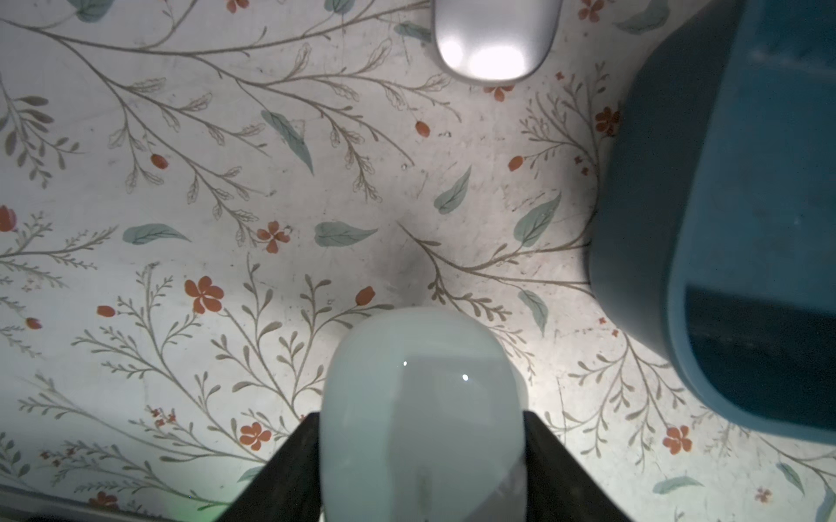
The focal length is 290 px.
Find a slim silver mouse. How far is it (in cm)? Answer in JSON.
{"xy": [494, 37], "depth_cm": 12.5}
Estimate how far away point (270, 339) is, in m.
0.156
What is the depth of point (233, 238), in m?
0.149
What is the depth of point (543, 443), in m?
0.077
